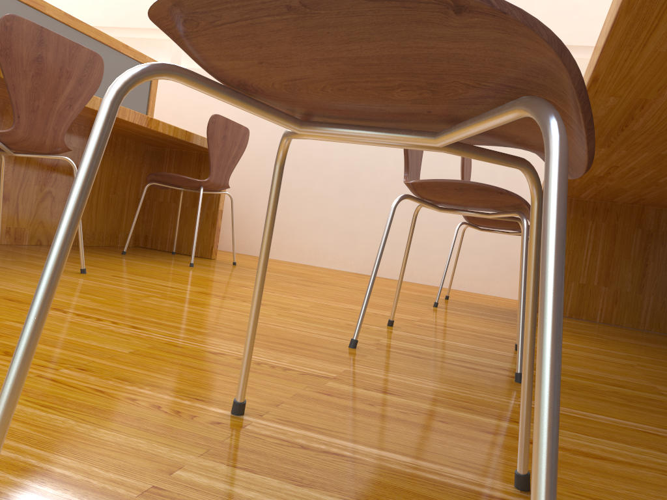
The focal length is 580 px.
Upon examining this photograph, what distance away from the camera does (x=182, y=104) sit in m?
4.00

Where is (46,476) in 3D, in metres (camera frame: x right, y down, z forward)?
(-0.26, 0.21, 0.52)

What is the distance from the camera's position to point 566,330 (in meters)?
2.20

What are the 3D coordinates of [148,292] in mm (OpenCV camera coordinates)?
(-531, 122, 1655)

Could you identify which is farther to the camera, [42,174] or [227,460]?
[42,174]

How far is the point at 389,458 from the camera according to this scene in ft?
2.24

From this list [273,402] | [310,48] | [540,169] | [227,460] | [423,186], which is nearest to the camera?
[310,48]

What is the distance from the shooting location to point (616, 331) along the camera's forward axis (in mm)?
2413

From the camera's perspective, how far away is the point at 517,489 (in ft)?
2.13

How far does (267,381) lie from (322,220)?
2785mm

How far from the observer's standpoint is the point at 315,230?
12.1ft

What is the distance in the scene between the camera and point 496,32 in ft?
1.02

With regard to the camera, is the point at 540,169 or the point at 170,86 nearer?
the point at 540,169

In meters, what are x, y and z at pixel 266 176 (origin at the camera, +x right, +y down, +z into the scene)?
(-0.44, -0.49, 3.80)

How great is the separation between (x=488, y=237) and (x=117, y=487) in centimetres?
307

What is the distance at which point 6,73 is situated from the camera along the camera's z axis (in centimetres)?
150

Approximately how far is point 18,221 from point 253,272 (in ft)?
3.30

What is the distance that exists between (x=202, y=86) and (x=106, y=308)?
1.03 metres

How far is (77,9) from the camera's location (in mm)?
4271

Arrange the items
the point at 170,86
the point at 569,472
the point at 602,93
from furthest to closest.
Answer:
the point at 170,86
the point at 602,93
the point at 569,472

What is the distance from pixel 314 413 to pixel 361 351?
47 centimetres

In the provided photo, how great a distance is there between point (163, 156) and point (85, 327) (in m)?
2.18

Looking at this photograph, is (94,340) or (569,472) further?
(94,340)
